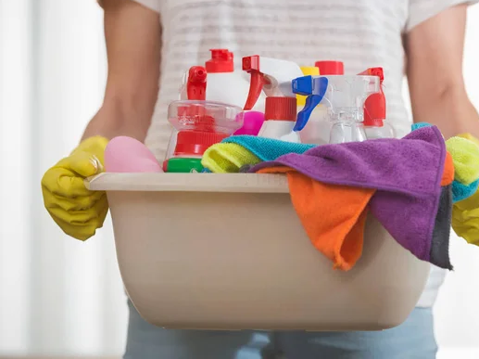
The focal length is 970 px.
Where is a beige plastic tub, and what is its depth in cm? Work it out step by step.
Pixel: (246, 257)
Opposite edges: (91, 187), (416, 301)
Apparent size = √((416 - 91)² + (301 - 187)²) = 344 px
True size ≈ 37.1 cm
Depth = focal length · true size / apparent size = 970 · 37.1 / 344 = 104.6 cm
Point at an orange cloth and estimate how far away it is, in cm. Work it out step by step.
Pixel: (337, 211)
Opposite edges: (298, 214), (452, 181)
Apparent size = √((452 - 298)² + (214 - 181)²) = 157 px
True size ≈ 15.9 cm
Depth = focal length · true size / apparent size = 970 · 15.9 / 157 = 98.2 cm
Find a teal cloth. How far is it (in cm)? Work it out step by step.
Pixel: (268, 147)
Opposite edges: (222, 141), (314, 147)
Apparent size = √((314 - 222)² + (147 - 141)²) = 92 px
True size ≈ 9.8 cm
Depth = focal length · true size / apparent size = 970 · 9.8 / 92 = 103.3 cm
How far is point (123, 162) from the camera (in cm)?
109.3
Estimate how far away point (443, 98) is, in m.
1.465
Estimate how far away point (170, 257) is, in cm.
104.6
